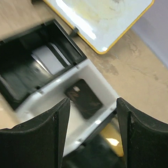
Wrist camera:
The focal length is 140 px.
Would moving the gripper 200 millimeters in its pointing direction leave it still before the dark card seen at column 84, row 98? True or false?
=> False
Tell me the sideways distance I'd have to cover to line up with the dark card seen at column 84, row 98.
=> 2.3 centimeters to the left
